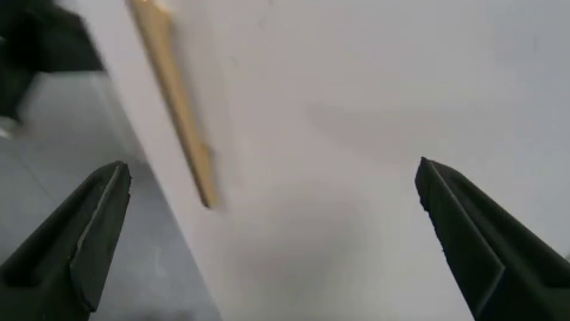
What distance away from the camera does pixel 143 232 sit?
0.908 metres

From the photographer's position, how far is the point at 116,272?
86.3cm

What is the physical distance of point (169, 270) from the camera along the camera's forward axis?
847 millimetres

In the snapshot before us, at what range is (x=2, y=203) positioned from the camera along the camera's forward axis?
0.719 metres

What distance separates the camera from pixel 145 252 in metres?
0.879

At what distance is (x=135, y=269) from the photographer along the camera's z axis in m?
0.860

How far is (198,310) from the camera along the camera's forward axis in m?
0.791
